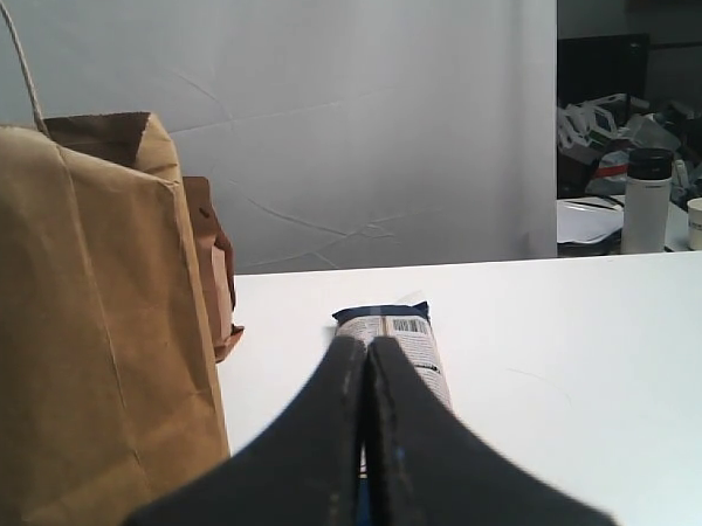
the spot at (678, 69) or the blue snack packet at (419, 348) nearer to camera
The blue snack packet at (419, 348)
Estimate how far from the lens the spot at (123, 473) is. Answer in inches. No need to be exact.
10 inches
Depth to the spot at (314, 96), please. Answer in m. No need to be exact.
0.86 metres
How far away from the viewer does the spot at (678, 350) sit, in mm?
512 millimetres
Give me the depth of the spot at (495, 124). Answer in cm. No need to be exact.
89 centimetres
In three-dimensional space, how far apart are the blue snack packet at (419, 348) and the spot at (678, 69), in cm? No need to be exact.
318 centimetres
